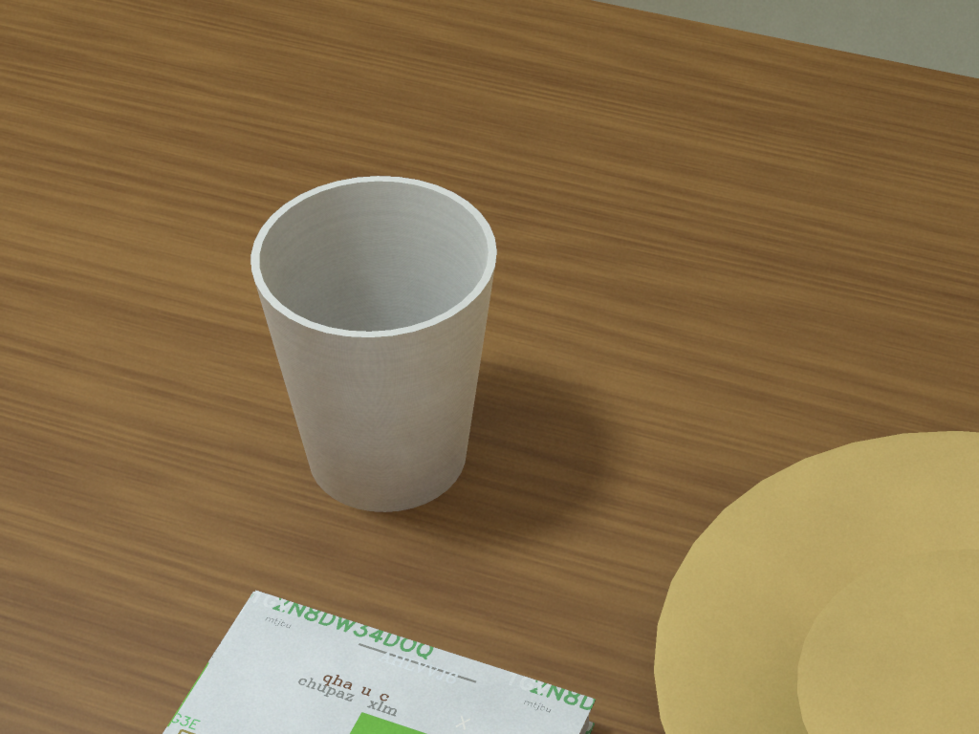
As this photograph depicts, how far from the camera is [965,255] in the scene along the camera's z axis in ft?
3.056

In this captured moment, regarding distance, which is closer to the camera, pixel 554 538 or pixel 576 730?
pixel 576 730

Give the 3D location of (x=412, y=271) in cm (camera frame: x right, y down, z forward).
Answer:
(-2.9, -3.6, 83.2)

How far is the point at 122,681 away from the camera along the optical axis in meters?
0.773

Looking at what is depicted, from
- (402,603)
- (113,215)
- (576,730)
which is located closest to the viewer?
(576,730)

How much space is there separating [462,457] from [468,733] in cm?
13.3

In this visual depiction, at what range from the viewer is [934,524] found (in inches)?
31.95

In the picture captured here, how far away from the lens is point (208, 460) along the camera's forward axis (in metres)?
0.851

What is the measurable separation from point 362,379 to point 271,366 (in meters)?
0.129

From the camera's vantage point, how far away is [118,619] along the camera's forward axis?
794mm

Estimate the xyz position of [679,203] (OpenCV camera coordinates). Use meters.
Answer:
(0.083, -0.072, 0.960)

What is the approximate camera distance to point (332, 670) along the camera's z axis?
75.7 centimetres

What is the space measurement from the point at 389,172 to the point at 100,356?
16.4 centimetres

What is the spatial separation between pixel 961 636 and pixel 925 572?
0.031 meters

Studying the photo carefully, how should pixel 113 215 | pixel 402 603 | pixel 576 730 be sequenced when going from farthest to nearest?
pixel 113 215 → pixel 402 603 → pixel 576 730

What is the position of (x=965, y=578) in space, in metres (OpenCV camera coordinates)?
(0.174, 0.077, 0.797)

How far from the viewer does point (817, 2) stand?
2.651 m

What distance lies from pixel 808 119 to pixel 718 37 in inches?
2.94

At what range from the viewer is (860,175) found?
972 mm

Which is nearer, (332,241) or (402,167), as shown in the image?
(332,241)

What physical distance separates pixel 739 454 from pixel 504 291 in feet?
0.436

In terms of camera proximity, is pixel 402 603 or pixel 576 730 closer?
pixel 576 730

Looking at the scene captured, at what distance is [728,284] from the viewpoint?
921 millimetres
